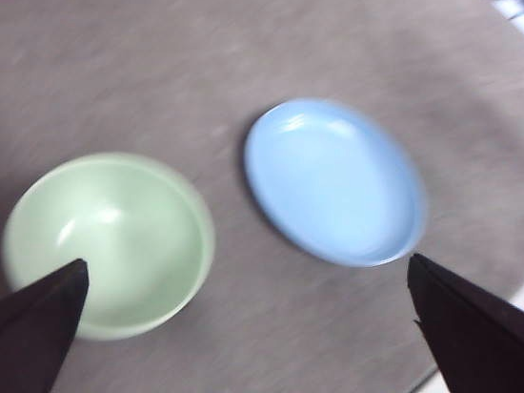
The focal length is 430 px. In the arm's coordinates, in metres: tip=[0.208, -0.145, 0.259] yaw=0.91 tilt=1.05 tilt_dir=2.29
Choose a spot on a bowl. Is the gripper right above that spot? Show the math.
Bowl: pixel (110, 242)
Going straight down, the gripper lands: below the picture
Gap right in the picture ≈ -0.048 m
Gap up in the picture ≈ 0.114 m
Picture right, in the arm's axes = (cos(yaw), sin(yaw)) = (cos(0.91), sin(0.91)) = (0.614, 0.790)
Picture up, in the arm's axes = (-sin(yaw), cos(yaw)) = (-0.790, 0.614)
Move = gap right * picture right + gap up * picture up = -0.048 * (0.614, 0.790) + 0.114 * (-0.790, 0.614) = (-0.120, 0.032) m
Target = tip + move = (0.208, -0.145) + (-0.120, 0.032) = (0.088, -0.113) m
Distance to move = sqrt((-0.120)^2 + 0.032^2) = 0.124 m
Lined up (within 0.02 m)? 0.124 >= 0.02, so no
